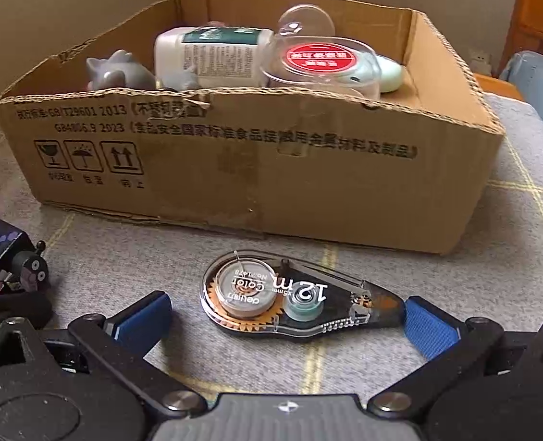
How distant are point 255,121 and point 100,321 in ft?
0.28

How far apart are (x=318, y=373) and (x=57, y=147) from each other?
0.16 m

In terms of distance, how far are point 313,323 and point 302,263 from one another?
0.03m

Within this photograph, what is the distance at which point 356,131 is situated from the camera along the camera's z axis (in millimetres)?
123

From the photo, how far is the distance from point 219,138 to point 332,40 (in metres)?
0.13

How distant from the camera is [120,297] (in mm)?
153

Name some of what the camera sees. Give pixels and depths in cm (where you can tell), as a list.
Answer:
- white bottle (208, 55): 22.4 cm
- open cardboard box (251, 172): 14.5 cm
- red label (324, 65): 19.1 cm
- clear correction tape dispenser (288, 295)

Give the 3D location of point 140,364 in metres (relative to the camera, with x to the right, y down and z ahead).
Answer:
(-0.029, 0.031, 0.069)

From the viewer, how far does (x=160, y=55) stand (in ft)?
0.73

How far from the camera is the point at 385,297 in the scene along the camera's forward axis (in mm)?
140

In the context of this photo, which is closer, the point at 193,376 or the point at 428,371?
the point at 428,371

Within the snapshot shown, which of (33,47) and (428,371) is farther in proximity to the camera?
(33,47)

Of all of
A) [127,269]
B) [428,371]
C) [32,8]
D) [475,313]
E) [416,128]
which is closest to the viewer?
[428,371]

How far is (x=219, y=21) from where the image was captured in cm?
31.4

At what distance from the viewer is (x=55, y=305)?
0.15 meters

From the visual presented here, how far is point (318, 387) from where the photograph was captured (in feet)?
0.41

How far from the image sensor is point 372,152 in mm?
127

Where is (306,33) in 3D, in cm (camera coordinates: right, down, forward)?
(3.0, -16.7, 28.8)
